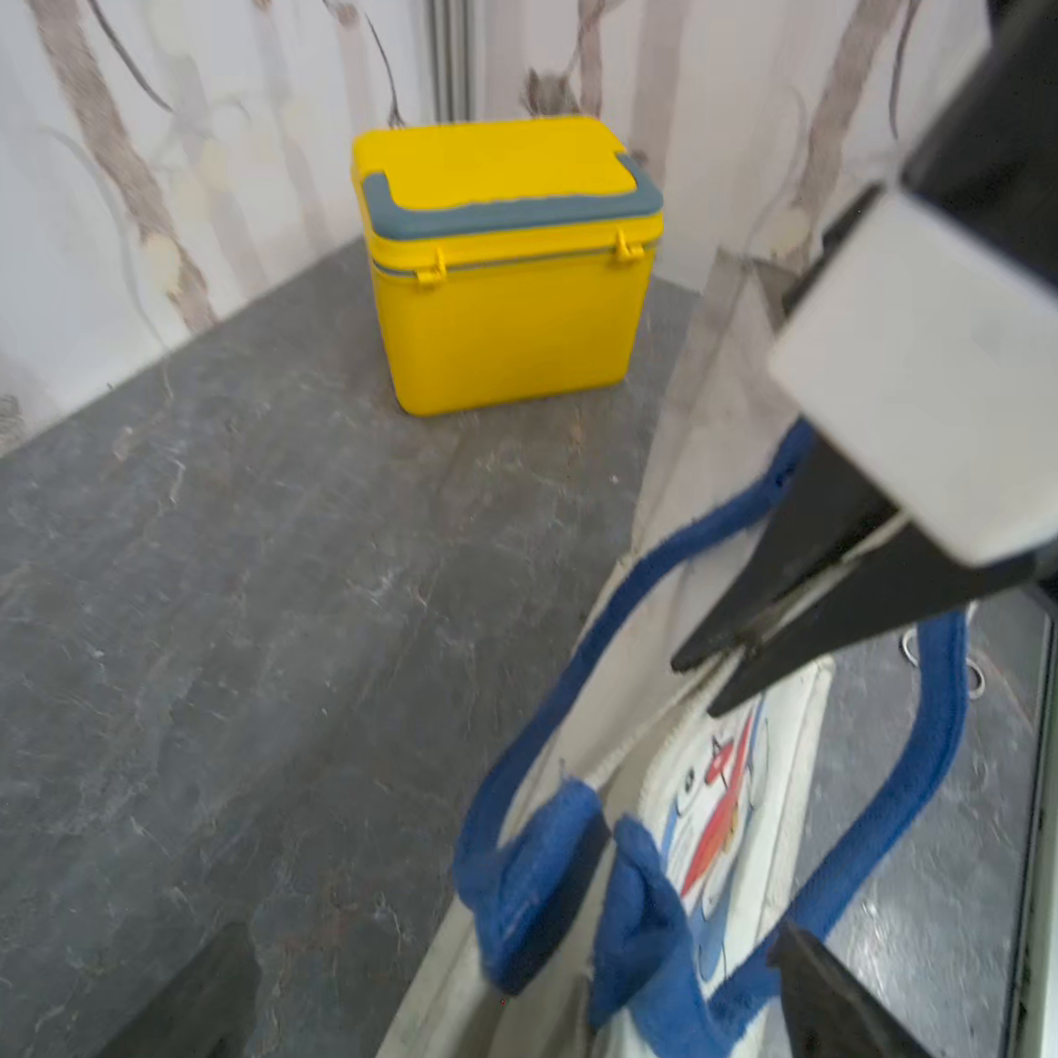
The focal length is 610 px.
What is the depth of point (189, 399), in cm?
45.4
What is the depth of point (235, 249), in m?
0.54
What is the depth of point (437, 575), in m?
0.39
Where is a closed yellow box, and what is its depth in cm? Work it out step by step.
Position in the image: (501, 264)
Endpoints: (371, 278), (664, 229)
Size in the image = √((664 - 371)² + (278 - 229)²) = 297 px
Real size ≈ 19.4 cm
Depth = focal length · real size / size in the image = 610 · 19.4 / 297 = 39.8 cm
